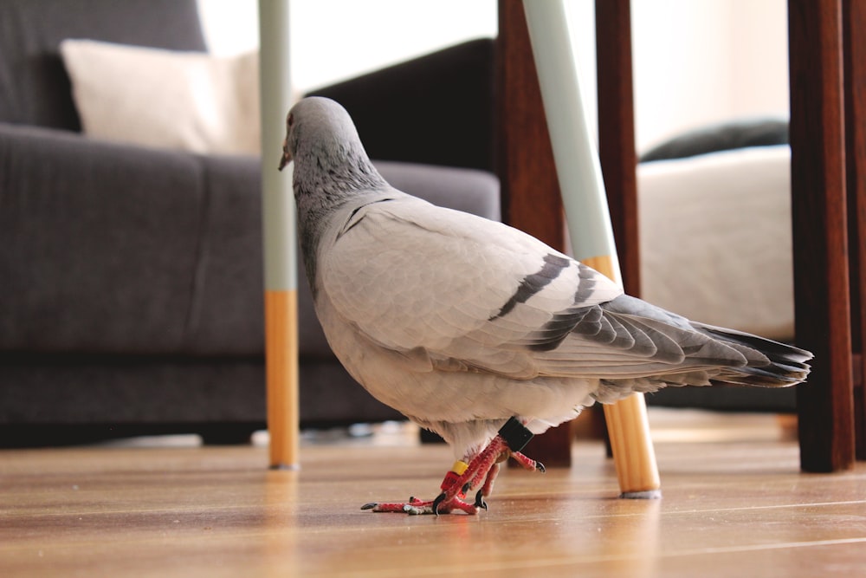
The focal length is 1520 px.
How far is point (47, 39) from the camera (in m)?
2.963
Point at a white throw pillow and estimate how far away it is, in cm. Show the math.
Location: (165, 97)
Endpoints: (70, 78), (257, 114)
Size in the image = √((257 - 70)² + (114 - 78)²) = 190 px
Real size ≈ 37.0 cm
Depth = focal length · real size / size in the image = 1520 · 37.0 / 190 = 296.0 cm
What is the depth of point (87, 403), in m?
2.115
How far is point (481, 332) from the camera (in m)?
1.140
